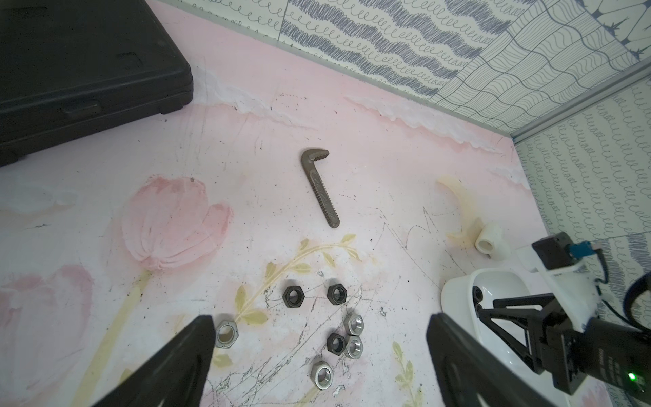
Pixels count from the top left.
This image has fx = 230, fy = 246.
What's the lateral misalignment of the black case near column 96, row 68 relative to the jaws? Roughly is fine. Tell me briefly.

Roughly 0.25 m left.

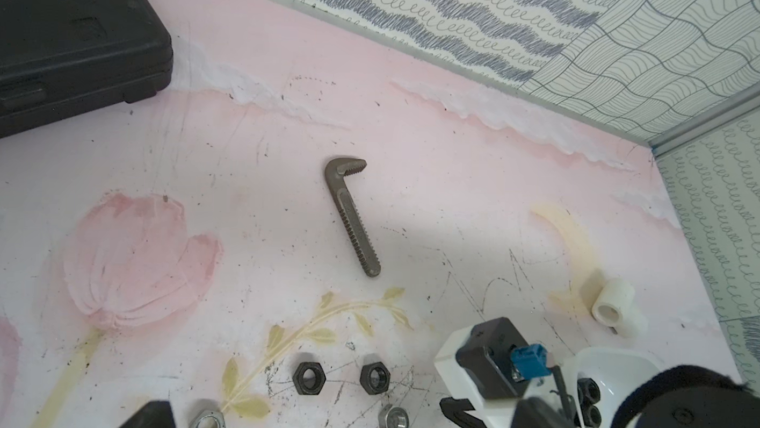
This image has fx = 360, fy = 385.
What's the lateral misalignment of the black tool case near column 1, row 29 relative to the jaws? Roughly is fine. Tell me briefly.

Roughly 0.26 m left.

